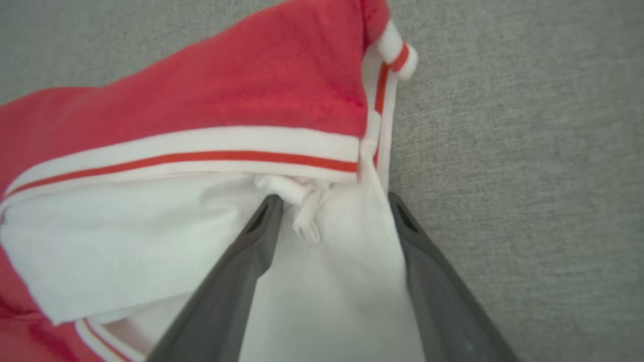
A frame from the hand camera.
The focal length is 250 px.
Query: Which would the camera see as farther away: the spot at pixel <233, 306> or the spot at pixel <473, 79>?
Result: The spot at pixel <473, 79>
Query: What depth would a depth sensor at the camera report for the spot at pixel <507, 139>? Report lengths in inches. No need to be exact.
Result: 3 in
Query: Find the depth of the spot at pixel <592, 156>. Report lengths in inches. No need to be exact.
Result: 3 in
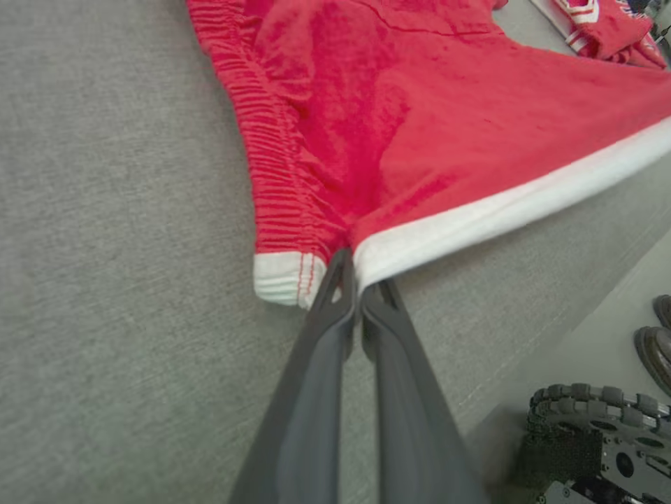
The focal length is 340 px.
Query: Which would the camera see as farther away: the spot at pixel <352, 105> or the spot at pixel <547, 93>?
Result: The spot at pixel <547, 93>
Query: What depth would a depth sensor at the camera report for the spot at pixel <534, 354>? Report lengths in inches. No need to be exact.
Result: 6 in
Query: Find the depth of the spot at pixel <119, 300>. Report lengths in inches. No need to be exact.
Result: 5 in
